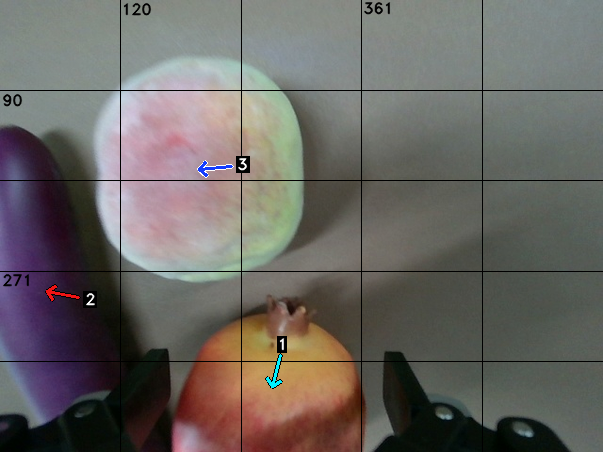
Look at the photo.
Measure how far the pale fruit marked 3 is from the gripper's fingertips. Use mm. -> I'd put it at 100mm.
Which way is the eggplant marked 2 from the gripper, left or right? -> Left, as far as I can tell.
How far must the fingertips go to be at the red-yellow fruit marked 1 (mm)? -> 43mm, roughly.
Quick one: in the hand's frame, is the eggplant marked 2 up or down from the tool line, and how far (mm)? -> A correction of 34mm up.
